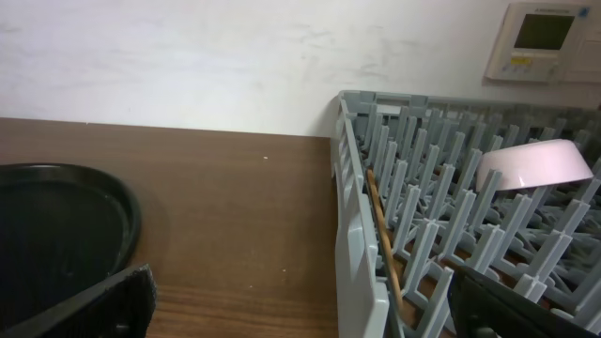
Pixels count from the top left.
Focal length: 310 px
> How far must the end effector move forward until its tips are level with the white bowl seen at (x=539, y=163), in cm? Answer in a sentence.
The remaining forward travel before the fingers are even with the white bowl seen at (x=539, y=163) is 23.4 cm.
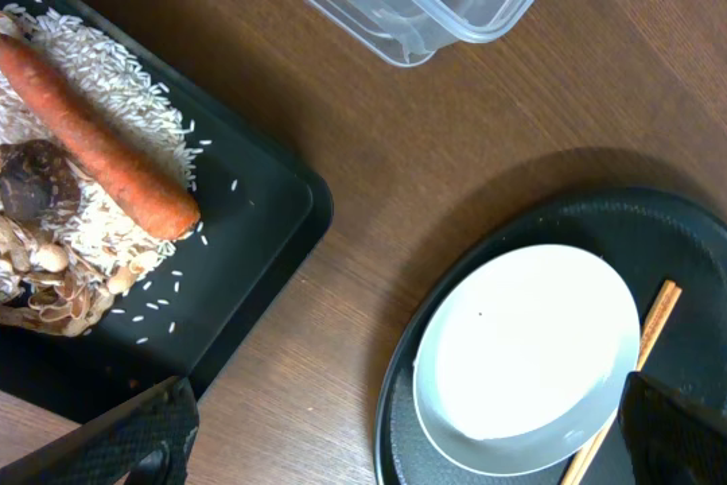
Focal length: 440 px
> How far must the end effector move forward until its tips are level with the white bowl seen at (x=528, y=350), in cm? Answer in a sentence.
The remaining forward travel before the fingers are even with the white bowl seen at (x=528, y=350) is 20.1 cm.
